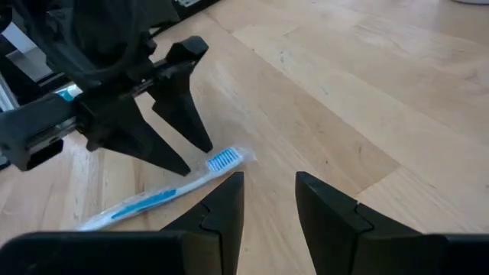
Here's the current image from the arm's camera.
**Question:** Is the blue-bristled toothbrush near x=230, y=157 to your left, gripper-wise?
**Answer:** Yes

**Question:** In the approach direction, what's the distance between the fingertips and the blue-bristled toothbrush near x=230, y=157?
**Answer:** 3.9 in

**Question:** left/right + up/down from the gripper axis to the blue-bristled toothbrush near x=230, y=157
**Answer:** Left 1.0 in, down 1.4 in

